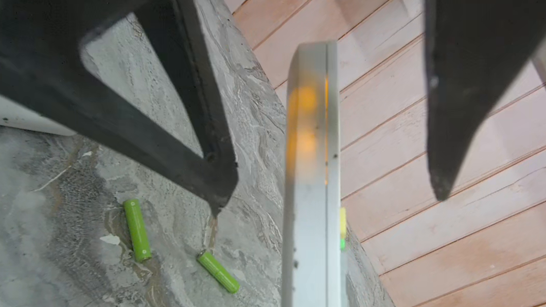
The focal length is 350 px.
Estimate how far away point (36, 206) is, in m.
0.208
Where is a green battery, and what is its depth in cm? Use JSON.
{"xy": [134, 215], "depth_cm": 24.8}
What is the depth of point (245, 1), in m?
0.574
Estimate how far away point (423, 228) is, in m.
0.565
